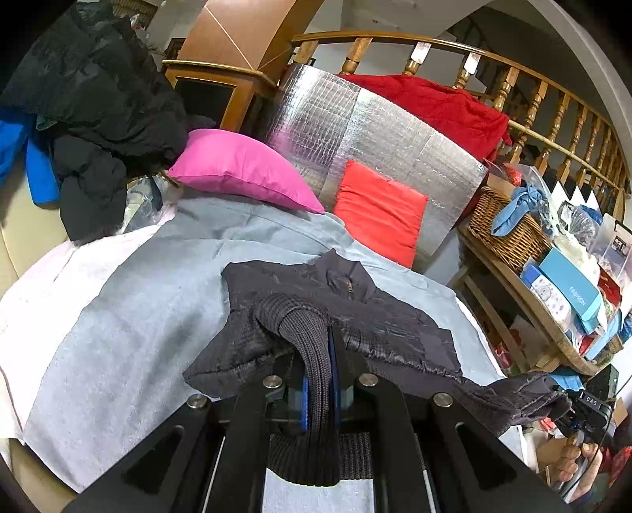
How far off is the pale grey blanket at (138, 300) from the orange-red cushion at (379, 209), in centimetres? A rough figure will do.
85

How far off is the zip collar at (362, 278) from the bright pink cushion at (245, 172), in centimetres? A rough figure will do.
36

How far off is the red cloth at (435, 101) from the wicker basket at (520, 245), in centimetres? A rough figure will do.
68

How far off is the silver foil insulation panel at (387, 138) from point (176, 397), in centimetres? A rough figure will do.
106

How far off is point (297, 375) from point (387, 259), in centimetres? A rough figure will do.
78

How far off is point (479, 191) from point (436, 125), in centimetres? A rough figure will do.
38

